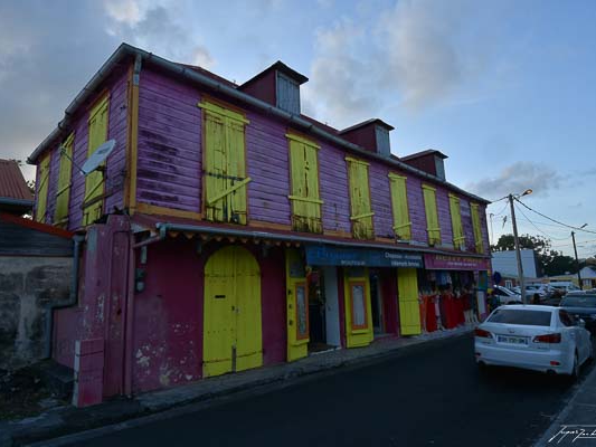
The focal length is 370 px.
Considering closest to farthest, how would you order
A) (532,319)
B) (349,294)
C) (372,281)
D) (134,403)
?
(134,403) < (532,319) < (349,294) < (372,281)

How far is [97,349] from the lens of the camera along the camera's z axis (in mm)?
6045

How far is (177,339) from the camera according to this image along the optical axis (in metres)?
7.36

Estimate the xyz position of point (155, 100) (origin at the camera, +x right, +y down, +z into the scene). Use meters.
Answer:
(-3.05, -2.66, 7.83)

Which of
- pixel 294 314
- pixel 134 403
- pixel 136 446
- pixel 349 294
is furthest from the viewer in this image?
pixel 349 294

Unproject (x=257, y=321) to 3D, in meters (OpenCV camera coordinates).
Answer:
(-0.98, 2.38, 8.87)

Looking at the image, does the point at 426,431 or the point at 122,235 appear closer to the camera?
the point at 426,431

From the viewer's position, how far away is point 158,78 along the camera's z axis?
7.96 meters

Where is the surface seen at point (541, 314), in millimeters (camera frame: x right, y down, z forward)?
(4838, 1808, 7292)

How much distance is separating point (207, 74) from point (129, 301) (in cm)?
781

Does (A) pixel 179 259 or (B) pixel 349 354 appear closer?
(A) pixel 179 259

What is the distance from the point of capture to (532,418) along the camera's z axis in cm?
511

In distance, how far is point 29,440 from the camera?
4708 mm

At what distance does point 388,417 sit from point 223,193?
5.62 metres

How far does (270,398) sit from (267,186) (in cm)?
521

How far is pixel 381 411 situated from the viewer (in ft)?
18.1

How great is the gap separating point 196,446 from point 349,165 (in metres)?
9.98

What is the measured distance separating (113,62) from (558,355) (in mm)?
10390

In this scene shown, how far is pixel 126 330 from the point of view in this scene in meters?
6.66

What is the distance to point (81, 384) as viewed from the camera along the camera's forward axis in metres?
5.76

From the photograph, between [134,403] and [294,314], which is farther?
[294,314]

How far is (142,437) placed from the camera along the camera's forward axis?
4.77 m

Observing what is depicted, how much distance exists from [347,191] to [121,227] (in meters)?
7.51
